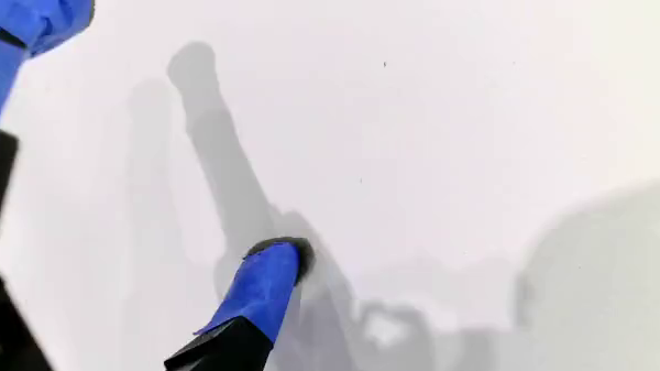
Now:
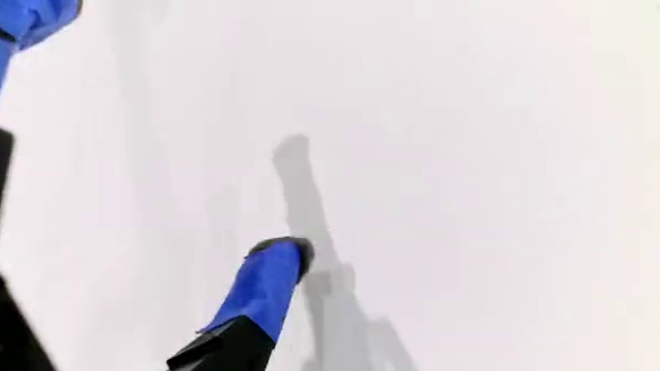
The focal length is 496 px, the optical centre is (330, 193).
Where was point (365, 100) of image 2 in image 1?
[318, 71]
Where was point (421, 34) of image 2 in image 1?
out of view
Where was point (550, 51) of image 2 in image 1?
[523, 22]
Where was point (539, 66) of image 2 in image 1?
[512, 39]
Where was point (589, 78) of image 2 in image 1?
[564, 53]
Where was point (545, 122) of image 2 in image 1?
[519, 99]
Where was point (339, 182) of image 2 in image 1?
[297, 162]
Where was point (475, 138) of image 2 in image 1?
[446, 115]
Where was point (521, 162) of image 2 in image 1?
[496, 140]
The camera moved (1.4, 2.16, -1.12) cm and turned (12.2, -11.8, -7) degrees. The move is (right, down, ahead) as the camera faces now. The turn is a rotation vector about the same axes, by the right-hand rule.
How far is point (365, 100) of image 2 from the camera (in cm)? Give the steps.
In image 1: (318, 71)
Lens distortion: small
Without the rotation = (318, 71) rotated by (-12.2, 11.8, 7) degrees = (429, 184)
Parallax in y = 184 - 100 = 84 px
Pixels from centre = 184 - 193 = -9 px
Depth = (focal length × move down - pixels from centre × move ahead) / parallax = (496 × 2.16 - (-9) × (-1.12)) / 84 = (1071.36 - 10.08) / 84 = 1061.28 / 84 = 12.6 cm
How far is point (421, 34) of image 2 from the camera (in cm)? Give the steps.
In image 1: out of view, so can't triangulate
Depth ≈ 11.8 cm
